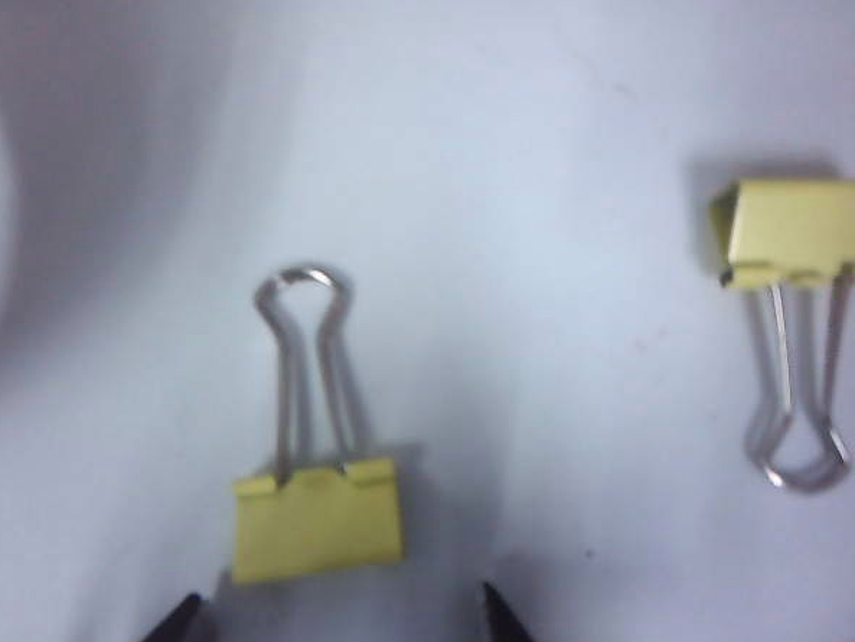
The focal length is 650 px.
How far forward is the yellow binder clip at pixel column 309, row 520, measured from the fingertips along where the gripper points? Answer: Roughly 7 mm.
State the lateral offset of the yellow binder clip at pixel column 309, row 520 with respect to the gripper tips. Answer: 5 mm left.
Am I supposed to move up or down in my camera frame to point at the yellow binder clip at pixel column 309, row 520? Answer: Up.
